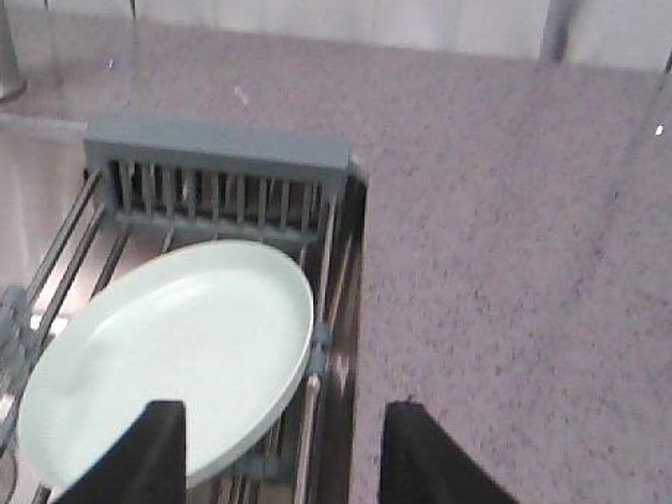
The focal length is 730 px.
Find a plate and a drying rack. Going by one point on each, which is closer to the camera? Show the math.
Plate: pixel (207, 325), depth ≈ 45.3 cm
Drying rack: pixel (180, 179), depth ≈ 54.6 cm
Compare the depths: 45.3 < 54.6
Closer to the camera: plate
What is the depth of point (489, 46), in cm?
63.3
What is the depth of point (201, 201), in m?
0.554
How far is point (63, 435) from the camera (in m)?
0.420
